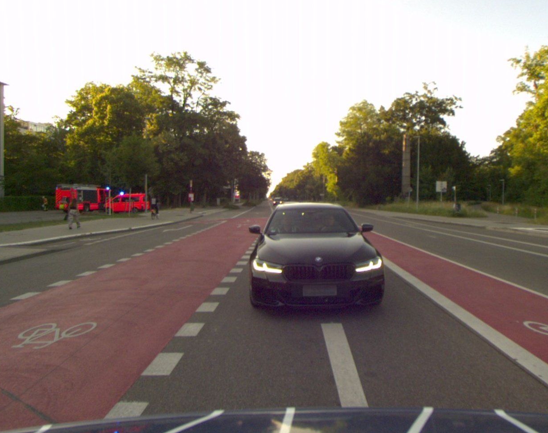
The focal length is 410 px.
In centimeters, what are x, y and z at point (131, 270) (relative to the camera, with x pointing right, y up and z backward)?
(-337, -128, -990)

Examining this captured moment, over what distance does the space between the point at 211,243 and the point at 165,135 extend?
39.4m

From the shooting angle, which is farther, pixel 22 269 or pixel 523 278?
pixel 22 269

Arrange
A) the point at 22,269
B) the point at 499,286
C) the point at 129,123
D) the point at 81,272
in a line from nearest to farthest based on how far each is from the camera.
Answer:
the point at 499,286, the point at 81,272, the point at 22,269, the point at 129,123

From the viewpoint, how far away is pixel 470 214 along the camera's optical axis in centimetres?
3587

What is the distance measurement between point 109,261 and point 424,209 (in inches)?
1460

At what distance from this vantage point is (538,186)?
45.5 metres

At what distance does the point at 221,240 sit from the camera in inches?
635

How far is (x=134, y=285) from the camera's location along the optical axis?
8.12 metres

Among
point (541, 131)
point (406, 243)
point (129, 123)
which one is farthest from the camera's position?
point (129, 123)

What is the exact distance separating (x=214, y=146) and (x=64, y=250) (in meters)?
43.2

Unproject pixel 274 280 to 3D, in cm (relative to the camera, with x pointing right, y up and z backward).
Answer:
(2, -80, -516)

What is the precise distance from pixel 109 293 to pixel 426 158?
61.3 metres

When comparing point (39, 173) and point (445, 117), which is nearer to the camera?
point (39, 173)

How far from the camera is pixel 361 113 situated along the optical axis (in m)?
73.5

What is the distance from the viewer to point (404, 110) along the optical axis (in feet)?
211

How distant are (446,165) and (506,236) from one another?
45177 millimetres

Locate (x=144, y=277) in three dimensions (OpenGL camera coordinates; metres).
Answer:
(-2.81, -1.32, -9.07)

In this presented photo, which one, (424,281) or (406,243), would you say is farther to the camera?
(406,243)

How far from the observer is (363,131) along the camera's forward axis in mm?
71842

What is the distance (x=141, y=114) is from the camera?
6028 cm

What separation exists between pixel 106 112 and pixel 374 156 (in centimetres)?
4166

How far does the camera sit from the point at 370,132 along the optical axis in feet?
239
